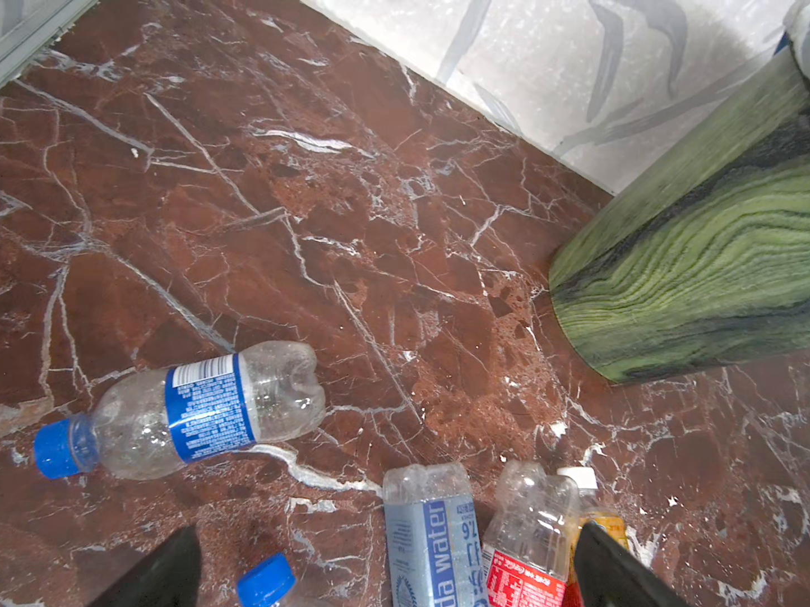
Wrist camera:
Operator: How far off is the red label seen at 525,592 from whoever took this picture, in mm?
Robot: 254 mm
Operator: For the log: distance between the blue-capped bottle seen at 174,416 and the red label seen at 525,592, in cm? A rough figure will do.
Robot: 25 cm
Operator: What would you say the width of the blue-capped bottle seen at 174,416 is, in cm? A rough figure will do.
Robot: 5 cm
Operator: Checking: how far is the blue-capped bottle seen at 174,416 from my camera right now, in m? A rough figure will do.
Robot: 0.21 m
